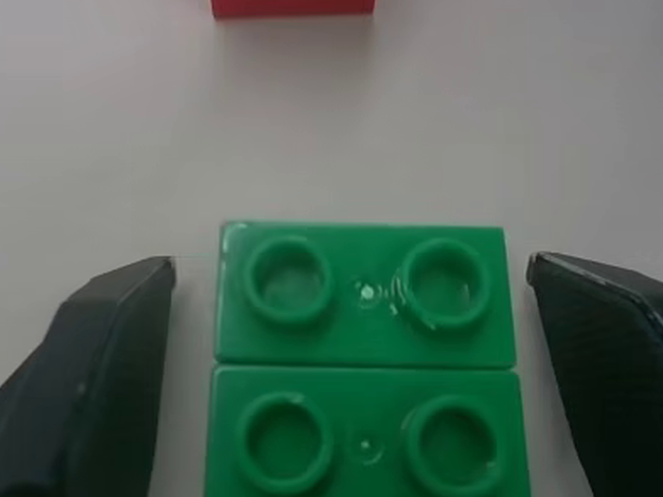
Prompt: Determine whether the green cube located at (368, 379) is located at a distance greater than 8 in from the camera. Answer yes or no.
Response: No.

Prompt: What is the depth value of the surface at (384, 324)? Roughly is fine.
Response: 3 in.

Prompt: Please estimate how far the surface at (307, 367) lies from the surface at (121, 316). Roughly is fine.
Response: 1 in.

